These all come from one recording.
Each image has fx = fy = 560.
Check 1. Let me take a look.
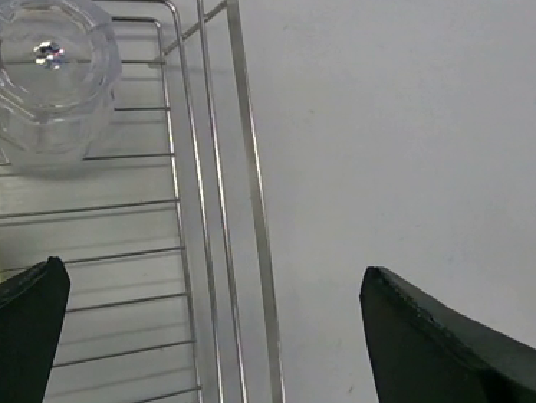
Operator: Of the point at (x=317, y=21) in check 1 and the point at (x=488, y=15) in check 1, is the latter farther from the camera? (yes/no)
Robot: Yes.
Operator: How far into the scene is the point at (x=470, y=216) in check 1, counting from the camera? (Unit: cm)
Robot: The point at (x=470, y=216) in check 1 has a depth from the camera of 48.5 cm.
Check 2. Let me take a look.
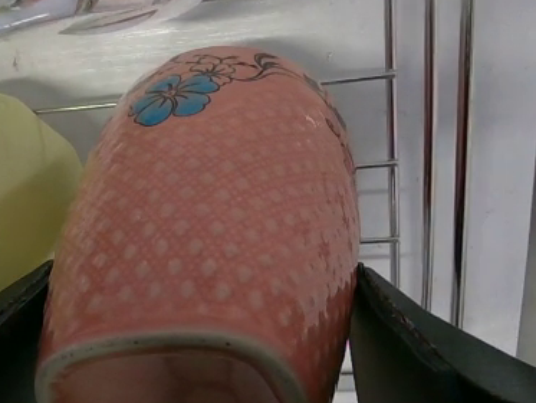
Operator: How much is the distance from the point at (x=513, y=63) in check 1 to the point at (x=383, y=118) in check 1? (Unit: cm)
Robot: The straight-line distance between the point at (x=513, y=63) in check 1 and the point at (x=383, y=118) in check 1 is 15.7 cm.
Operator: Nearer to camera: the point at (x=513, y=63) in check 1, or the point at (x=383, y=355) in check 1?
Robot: In the comparison between the point at (x=513, y=63) in check 1 and the point at (x=383, y=355) in check 1, the closer to the camera is the point at (x=383, y=355) in check 1.
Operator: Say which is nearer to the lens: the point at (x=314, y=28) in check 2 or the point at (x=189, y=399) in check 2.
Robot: The point at (x=314, y=28) in check 2 and the point at (x=189, y=399) in check 2 differ in depth, and the closer of them is the point at (x=189, y=399) in check 2.
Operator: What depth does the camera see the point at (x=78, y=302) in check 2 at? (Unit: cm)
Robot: The point at (x=78, y=302) in check 2 sits 9.8 cm from the camera.
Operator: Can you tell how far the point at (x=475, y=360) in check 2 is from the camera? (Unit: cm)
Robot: Looking through the camera, the point at (x=475, y=360) in check 2 is about 8.7 cm away.
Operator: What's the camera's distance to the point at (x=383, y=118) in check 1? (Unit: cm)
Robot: From the lens, the point at (x=383, y=118) in check 1 is about 45.8 cm away.
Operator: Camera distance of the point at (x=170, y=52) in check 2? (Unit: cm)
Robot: In camera coordinates, the point at (x=170, y=52) in check 2 has a depth of 20.8 cm.
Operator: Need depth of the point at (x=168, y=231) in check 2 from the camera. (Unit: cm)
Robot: The point at (x=168, y=231) in check 2 lies at roughly 10.3 cm from the camera.
